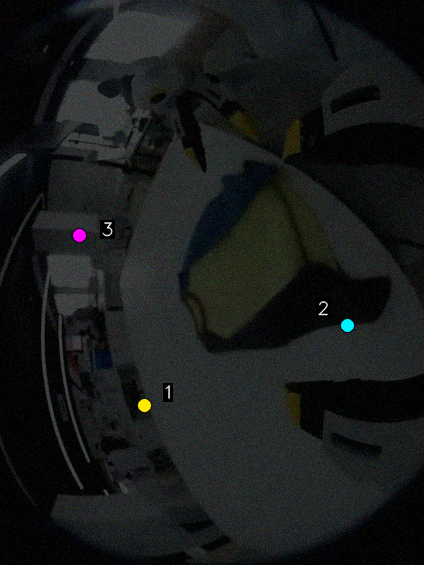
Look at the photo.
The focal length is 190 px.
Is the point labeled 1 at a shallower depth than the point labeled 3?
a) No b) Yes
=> b
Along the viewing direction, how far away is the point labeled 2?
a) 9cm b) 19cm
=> b
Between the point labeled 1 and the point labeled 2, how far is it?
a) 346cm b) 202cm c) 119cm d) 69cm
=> a
